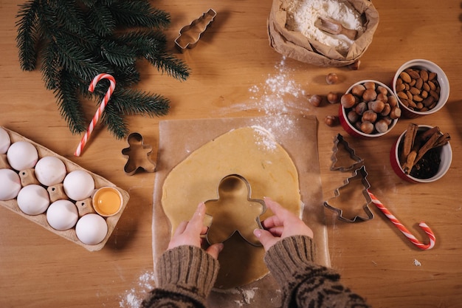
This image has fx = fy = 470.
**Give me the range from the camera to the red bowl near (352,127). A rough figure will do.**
68 cm

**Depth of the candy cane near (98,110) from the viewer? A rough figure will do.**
69 cm

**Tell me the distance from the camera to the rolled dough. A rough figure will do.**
70 cm

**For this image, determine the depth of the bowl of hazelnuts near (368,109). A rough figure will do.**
68 cm

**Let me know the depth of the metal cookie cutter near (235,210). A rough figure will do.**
69 cm

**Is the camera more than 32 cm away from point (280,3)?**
yes

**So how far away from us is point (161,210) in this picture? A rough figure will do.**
69 cm

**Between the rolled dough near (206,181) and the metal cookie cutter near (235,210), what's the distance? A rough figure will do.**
6 cm

